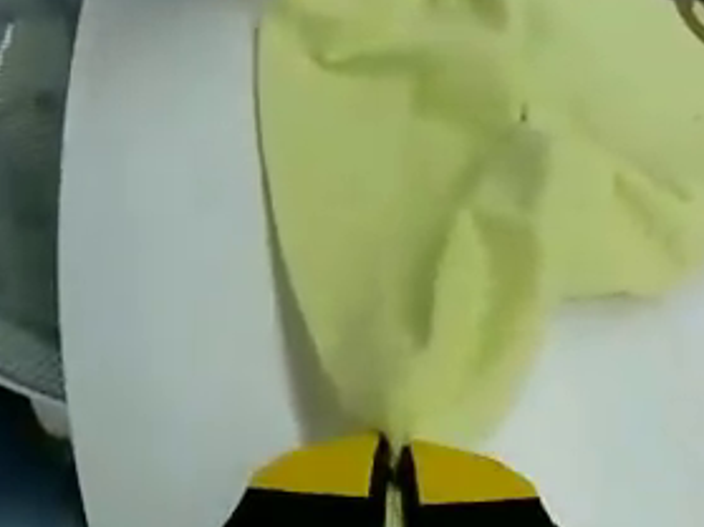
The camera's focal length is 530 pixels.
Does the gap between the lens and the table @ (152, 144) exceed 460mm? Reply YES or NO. NO
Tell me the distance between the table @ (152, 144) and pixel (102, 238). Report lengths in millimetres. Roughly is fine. Just about 55mm.
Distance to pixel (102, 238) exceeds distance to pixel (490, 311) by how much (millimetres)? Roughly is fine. It's 53mm farther away.
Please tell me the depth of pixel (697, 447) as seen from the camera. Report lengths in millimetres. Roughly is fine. 164mm from the camera.
